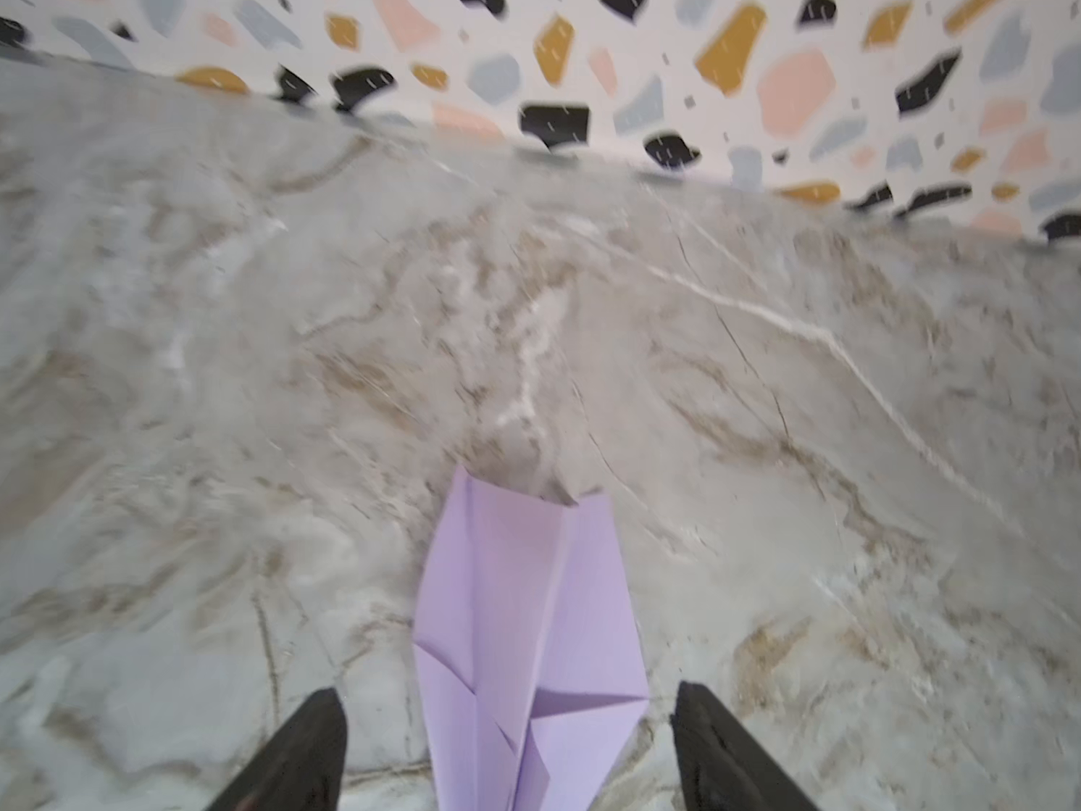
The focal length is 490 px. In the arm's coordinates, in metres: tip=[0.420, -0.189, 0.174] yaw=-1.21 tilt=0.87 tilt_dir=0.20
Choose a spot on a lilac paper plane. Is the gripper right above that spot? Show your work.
Lilac paper plane: at (528, 651)
Where the gripper would land: (448, 684)
Gap right in the picture ≈ 0.041 m
Gap up in the picture ≈ 0.013 m
Picture right, in the arm's axes = (cos(yaw), sin(yaw)) = (cos(-1.21), sin(-1.21)) = (0.353, -0.936)
Picture up, in the arm's axes = (-sin(yaw), cos(yaw)) = (0.936, 0.353)
Move = gap right * picture right + gap up * picture up = 0.041 * (0.353, -0.936) + 0.013 * (0.936, 0.353) = (0.027, -0.034) m
New position = tip + move = (0.420, -0.189) + (0.027, -0.034) = (0.447, -0.223) m
Length of the move = sqrt(0.027^2 + (-0.034)^2) = 0.043 m
Lined up (within 0.02 m)? 0.043 >= 0.02, so no
